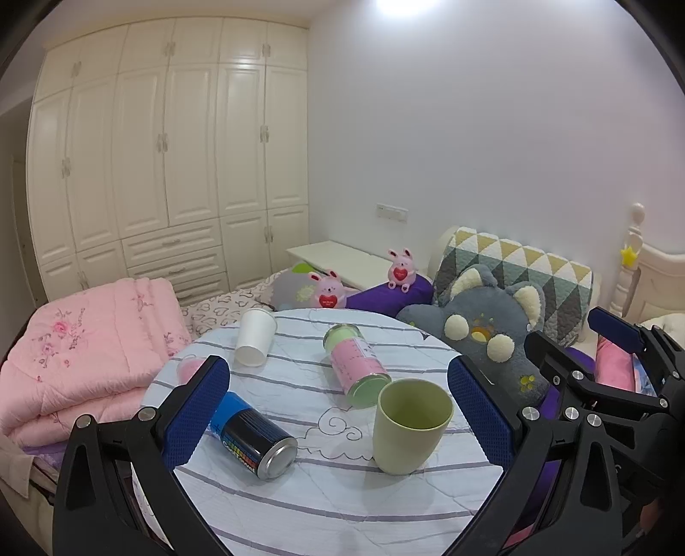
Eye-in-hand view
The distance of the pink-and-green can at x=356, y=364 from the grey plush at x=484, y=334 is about 0.627 m.
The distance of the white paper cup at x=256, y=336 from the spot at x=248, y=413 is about 0.169 m.
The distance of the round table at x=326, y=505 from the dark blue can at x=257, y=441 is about 0.103 m.
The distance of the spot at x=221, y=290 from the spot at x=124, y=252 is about 0.858 m.
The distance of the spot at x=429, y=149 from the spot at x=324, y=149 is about 0.948 m.
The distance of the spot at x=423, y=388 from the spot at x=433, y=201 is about 1.211 m.
